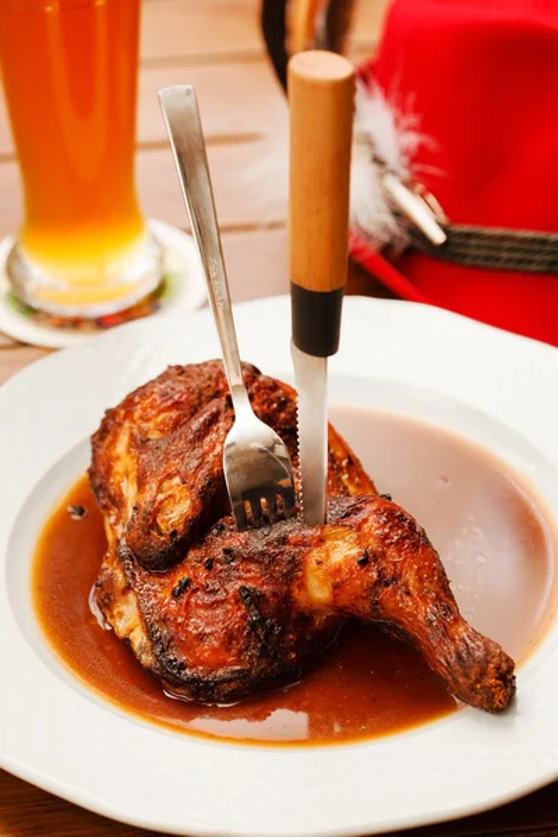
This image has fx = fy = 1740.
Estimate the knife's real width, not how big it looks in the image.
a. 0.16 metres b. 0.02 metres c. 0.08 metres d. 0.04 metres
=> b. 0.02 metres
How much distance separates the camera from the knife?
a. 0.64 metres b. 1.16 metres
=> a. 0.64 metres
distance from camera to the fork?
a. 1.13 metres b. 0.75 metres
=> b. 0.75 metres
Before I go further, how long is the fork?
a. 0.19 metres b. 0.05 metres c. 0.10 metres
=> a. 0.19 metres
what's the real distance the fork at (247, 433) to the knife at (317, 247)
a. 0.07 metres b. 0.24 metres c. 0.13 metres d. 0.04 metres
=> c. 0.13 metres
